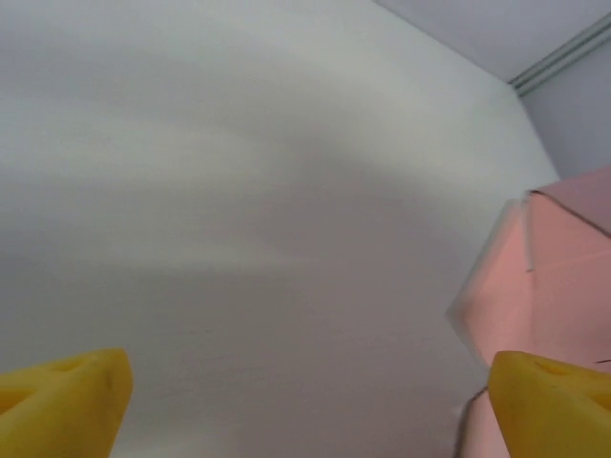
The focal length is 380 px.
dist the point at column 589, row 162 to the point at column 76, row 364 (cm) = 77
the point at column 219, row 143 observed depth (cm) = 21
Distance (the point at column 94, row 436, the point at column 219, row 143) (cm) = 16
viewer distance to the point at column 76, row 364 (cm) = 8
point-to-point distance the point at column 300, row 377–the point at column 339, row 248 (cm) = 8
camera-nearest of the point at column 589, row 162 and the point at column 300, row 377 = point at column 300, row 377
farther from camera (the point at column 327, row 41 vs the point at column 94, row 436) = point at column 327, row 41
